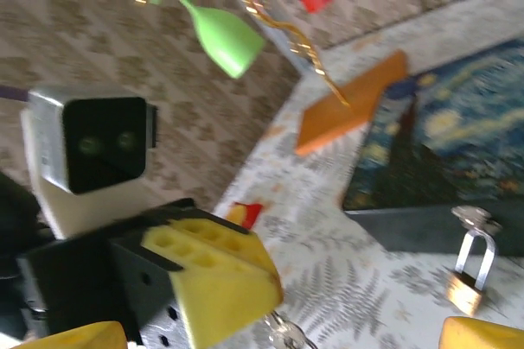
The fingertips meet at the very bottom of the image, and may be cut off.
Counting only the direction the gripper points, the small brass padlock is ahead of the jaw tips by 6 inches.
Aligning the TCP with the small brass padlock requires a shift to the right.
